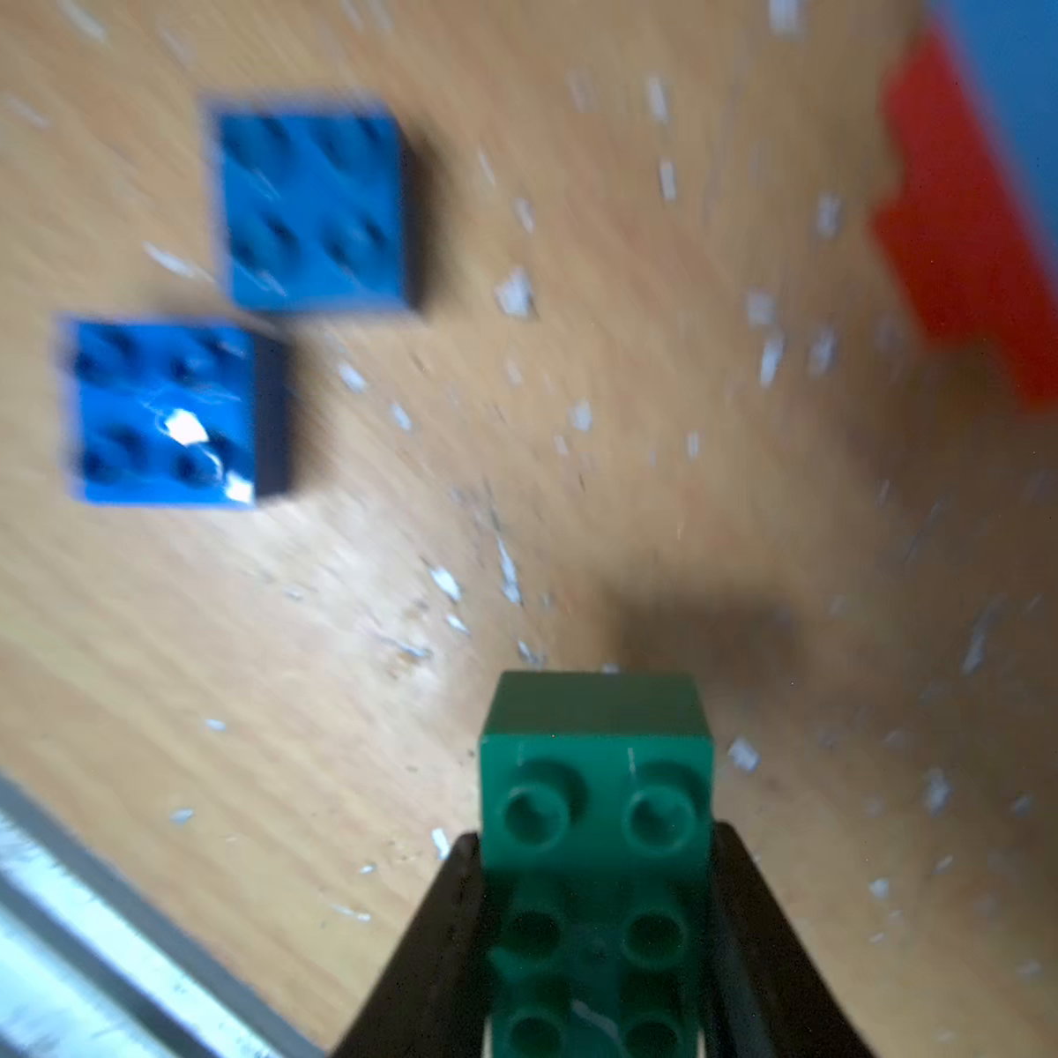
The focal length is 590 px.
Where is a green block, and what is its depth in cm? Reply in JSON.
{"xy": [596, 747], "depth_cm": 7.4}
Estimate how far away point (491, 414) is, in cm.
13.1
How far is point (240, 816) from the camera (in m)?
0.139
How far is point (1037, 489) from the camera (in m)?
0.139
